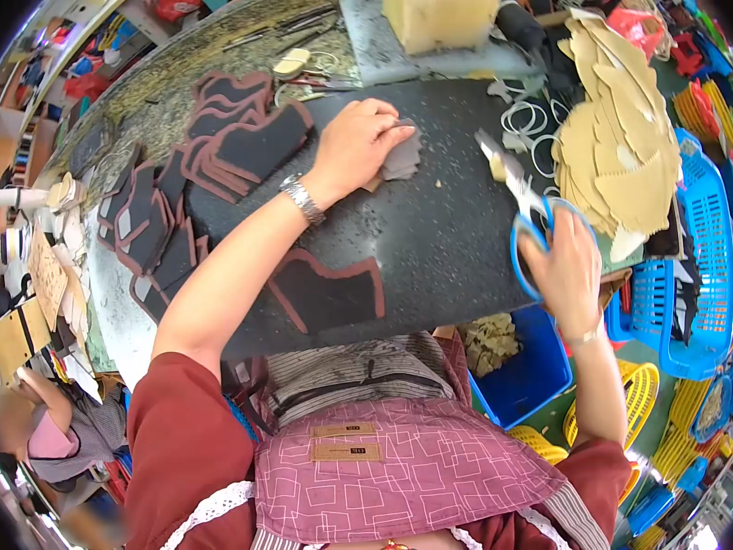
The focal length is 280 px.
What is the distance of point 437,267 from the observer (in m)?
0.307

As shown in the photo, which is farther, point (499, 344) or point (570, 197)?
point (499, 344)

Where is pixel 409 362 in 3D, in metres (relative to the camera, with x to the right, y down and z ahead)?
(0.061, 0.125, 0.389)

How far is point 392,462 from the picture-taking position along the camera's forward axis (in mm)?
194

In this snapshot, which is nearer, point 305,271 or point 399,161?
point 399,161

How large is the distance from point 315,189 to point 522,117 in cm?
27.5

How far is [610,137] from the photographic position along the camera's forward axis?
0.217 m

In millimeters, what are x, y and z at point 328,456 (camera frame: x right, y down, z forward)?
(-31, 144, 191)

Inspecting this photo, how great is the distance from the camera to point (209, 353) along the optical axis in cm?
22.9

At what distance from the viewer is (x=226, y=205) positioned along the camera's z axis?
0.311m

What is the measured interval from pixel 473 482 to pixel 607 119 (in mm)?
427

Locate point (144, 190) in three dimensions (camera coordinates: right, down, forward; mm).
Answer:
(-310, -121, 291)

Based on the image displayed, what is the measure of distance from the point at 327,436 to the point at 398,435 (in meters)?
0.063

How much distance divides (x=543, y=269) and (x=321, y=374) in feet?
1.011

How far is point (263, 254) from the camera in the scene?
0.244m

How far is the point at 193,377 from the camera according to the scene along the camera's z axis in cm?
17.6

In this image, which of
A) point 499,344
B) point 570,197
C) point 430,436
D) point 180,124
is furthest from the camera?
point 499,344

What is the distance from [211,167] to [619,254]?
1.730 feet

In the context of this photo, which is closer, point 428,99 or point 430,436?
point 430,436

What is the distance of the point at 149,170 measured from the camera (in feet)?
0.951

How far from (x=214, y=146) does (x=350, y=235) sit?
0.206m

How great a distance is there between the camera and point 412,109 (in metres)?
0.289

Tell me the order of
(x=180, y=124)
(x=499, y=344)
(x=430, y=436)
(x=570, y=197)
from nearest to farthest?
(x=430, y=436), (x=570, y=197), (x=180, y=124), (x=499, y=344)
